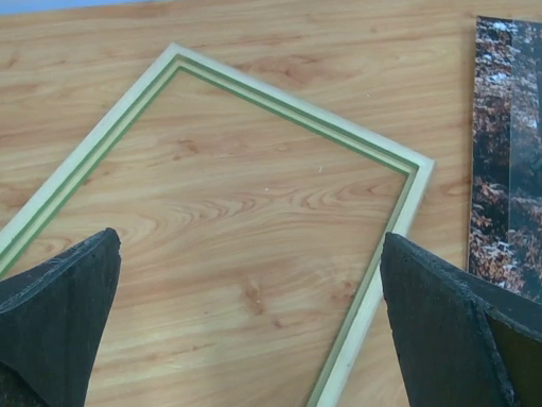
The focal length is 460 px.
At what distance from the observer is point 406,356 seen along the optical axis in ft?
0.420

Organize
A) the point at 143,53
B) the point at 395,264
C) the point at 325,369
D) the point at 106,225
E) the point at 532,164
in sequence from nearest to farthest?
the point at 395,264 < the point at 325,369 < the point at 106,225 < the point at 532,164 < the point at 143,53

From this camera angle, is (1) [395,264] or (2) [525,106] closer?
(1) [395,264]

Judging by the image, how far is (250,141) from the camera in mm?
510

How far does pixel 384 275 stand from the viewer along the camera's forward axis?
14.7 cm

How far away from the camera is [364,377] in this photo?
408 mm

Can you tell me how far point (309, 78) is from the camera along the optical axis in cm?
56.0

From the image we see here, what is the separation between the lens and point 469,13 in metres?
0.642

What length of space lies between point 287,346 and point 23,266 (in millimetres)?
257

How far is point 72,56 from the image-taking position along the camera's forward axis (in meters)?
0.542

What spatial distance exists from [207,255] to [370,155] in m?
0.211

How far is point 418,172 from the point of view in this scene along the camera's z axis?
0.488 metres

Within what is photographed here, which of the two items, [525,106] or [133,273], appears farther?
[525,106]

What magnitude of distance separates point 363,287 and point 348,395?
9.7 cm

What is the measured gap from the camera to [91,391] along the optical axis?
1.247 ft

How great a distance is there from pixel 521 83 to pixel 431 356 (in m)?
0.542

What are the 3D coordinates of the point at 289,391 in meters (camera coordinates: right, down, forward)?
(0.015, 0.160, 0.397)

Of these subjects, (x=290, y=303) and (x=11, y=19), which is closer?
(x=290, y=303)

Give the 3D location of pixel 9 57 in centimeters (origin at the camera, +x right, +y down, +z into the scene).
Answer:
(-31.7, -17.6, 53.2)

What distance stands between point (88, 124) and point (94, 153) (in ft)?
0.158

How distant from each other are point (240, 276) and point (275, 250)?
44 millimetres

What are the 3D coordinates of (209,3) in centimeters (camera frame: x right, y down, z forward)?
(-8.3, -26.9, 60.5)

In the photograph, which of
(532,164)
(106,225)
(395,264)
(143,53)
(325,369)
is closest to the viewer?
(395,264)
